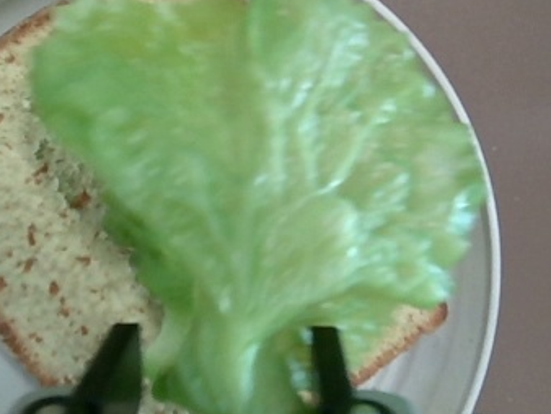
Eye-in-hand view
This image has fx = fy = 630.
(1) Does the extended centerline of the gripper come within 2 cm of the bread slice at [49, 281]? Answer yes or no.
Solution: No
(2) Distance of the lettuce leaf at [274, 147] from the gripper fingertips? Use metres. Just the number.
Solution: 0.063
